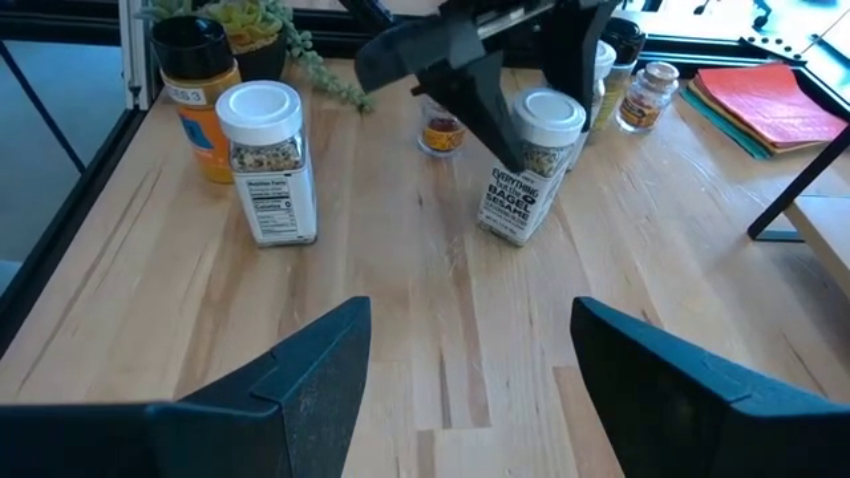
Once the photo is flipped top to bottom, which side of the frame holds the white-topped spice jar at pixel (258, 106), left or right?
left
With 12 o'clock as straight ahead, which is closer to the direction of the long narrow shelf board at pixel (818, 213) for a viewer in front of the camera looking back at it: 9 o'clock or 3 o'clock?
9 o'clock
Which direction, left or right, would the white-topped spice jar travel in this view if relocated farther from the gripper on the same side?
left
